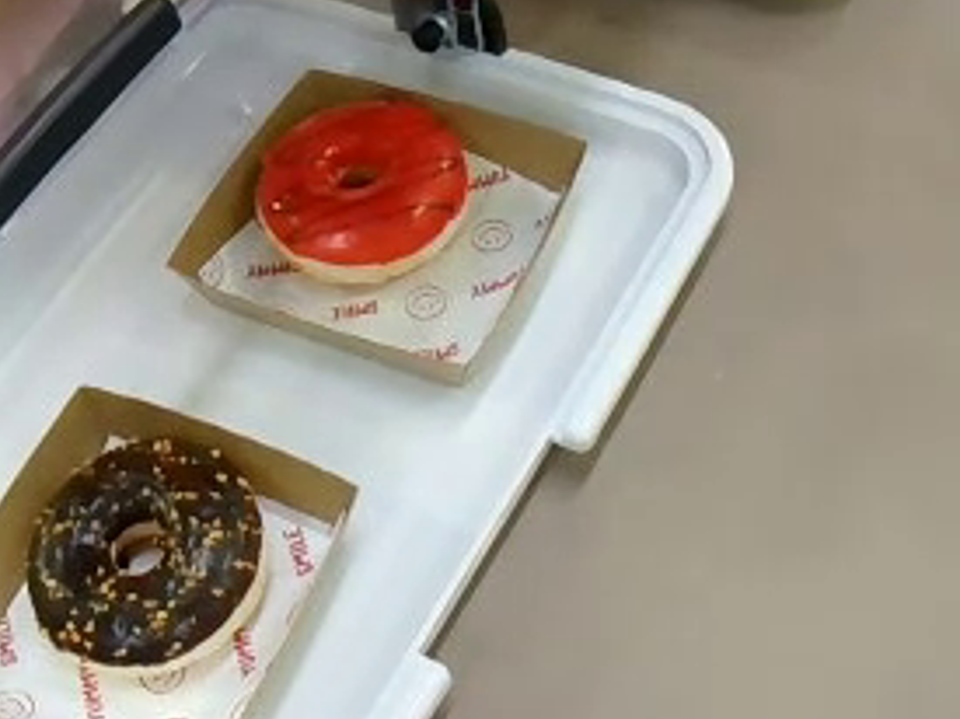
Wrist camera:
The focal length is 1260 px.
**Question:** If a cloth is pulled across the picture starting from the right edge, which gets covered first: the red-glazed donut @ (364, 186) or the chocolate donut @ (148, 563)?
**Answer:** the red-glazed donut

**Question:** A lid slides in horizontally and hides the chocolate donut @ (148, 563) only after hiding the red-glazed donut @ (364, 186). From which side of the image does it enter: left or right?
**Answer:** right

